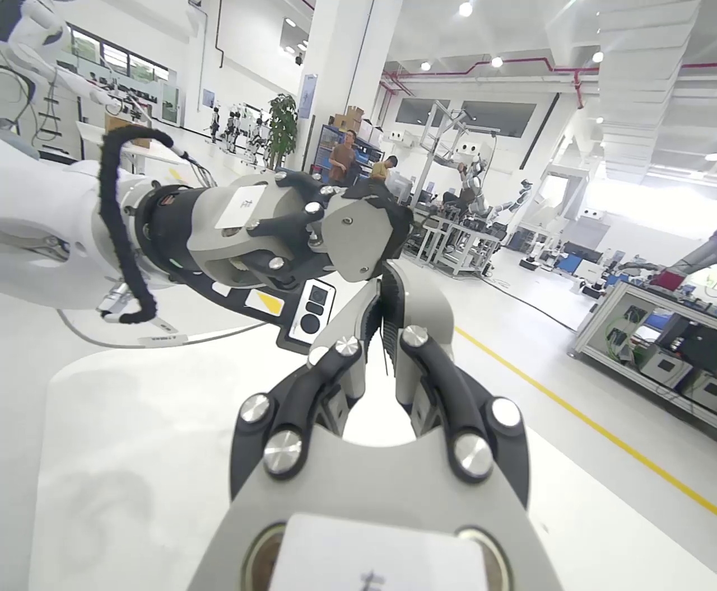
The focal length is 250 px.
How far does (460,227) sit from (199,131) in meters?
6.658

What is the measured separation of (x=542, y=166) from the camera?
5.635 meters

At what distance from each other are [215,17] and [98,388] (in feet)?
27.792

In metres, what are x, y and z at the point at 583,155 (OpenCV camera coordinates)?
(4.710, -2.804, 5.763)

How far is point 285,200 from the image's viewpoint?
0.493 ft

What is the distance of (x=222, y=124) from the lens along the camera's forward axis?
621.9 centimetres

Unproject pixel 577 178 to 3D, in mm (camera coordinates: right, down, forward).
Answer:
(4590, -2272, 5788)

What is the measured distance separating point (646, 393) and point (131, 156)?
511.9 cm

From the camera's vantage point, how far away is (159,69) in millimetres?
5360

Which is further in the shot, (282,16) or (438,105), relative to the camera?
(282,16)

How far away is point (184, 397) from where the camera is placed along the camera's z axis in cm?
32.4

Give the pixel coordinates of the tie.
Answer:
[387, 362]

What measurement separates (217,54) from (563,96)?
304.89 inches

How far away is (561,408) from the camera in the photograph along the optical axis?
1.782 meters

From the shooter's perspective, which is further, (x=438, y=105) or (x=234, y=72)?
(x=234, y=72)

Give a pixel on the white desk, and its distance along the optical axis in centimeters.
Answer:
(140, 426), 27.9 centimeters

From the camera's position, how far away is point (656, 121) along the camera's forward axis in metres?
4.206

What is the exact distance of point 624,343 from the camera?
2.497 m
